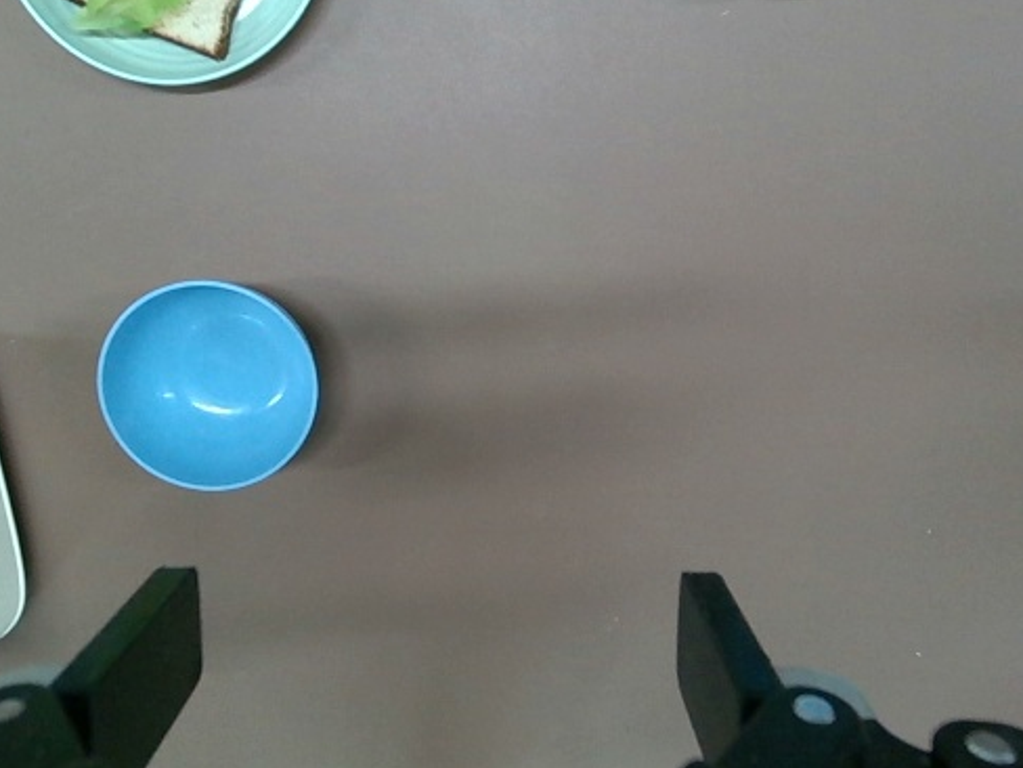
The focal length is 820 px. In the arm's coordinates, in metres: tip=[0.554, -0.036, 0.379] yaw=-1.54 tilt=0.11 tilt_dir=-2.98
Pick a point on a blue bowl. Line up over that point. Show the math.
Blue bowl: at (206, 368)
Where the gripper would land: (470, 261)
Gap right in the image ≈ -0.177 m
Gap up in the image ≈ -0.067 m
Image right, in the arm's axes = (cos(yaw), sin(yaw)) = (cos(-1.54), sin(-1.54)) = (0.031, -1.000)
Image up, in the arm's axes = (-sin(yaw), cos(yaw)) = (1.000, 0.031)
Move = gap right × image right + gap up × image up = -0.177 × (0.031, -1.000) + (-0.067) × (1.000, 0.031) = (-0.072, 0.175) m
Goal = tip + move = (0.554, -0.036) + (-0.072, 0.175) = (0.482, 0.139) m
Distance to move = √((-0.072)² + 0.175²) = 0.189 m
Lined up before the move (within 0.02 m)? 0.189 ≥ 0.02, so no
